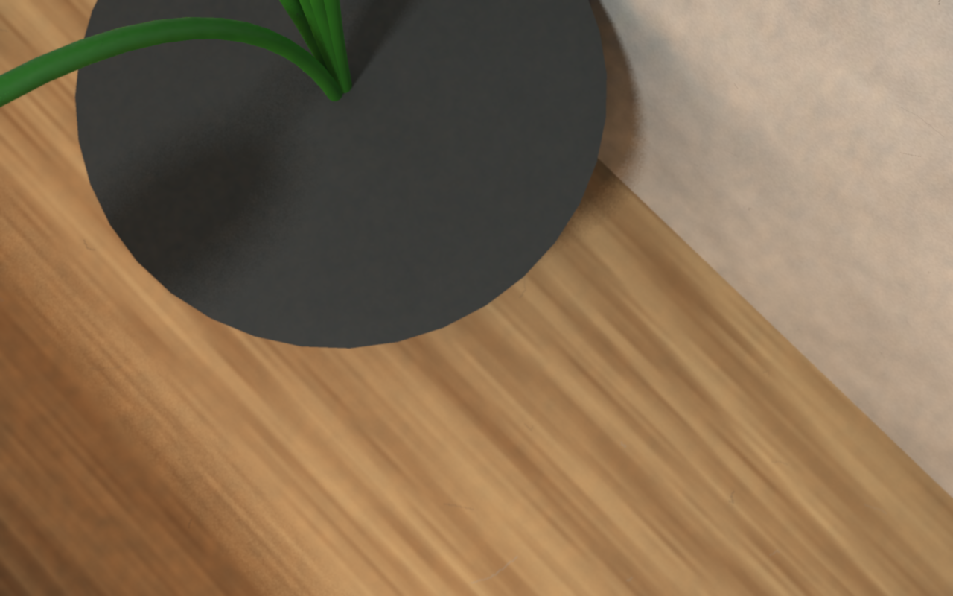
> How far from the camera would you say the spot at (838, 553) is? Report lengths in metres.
The distance between the lens and the spot at (838, 553) is 0.40 m.
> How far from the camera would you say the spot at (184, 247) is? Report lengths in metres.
The distance between the lens and the spot at (184, 247) is 0.29 m.
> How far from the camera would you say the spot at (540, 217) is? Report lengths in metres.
The distance between the lens and the spot at (540, 217) is 0.30 m.
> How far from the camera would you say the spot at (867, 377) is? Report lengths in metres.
The distance between the lens and the spot at (867, 377) is 0.38 m.
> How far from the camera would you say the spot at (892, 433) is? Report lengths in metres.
The distance between the lens and the spot at (892, 433) is 0.40 m.
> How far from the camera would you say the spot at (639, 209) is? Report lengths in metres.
The distance between the lens and the spot at (639, 209) is 0.42 m.
